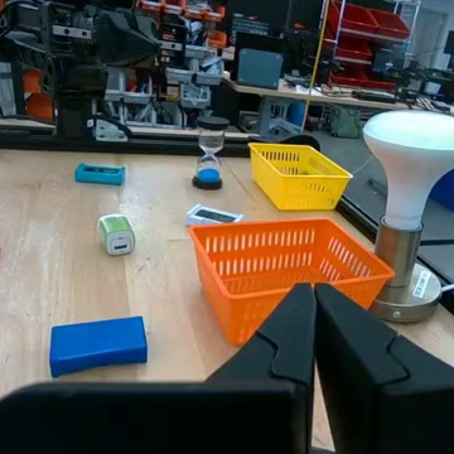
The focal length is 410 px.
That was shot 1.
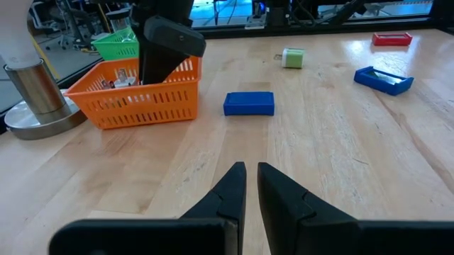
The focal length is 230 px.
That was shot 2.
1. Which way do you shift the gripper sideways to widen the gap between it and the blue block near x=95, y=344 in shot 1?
Right
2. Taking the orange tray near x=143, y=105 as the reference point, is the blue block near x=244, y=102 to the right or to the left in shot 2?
Right
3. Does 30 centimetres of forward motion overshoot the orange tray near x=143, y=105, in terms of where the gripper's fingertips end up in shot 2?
Yes
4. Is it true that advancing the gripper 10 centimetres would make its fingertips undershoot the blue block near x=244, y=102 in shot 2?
Yes
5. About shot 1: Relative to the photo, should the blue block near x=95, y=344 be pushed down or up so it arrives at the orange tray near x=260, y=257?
Up
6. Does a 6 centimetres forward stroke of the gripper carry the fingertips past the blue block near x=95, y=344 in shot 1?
No
